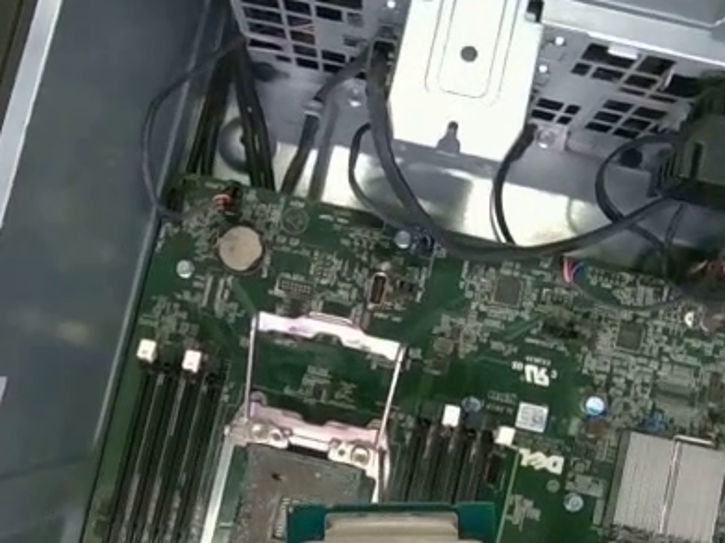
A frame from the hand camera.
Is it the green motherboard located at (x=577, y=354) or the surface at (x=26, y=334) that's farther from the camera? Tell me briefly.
Farther: the green motherboard located at (x=577, y=354)
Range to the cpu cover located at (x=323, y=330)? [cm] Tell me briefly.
33.3 centimeters.
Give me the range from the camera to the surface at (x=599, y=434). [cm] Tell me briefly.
Close to 32.5 centimeters.
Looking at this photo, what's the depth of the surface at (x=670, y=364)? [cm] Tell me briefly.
33.1 centimeters.
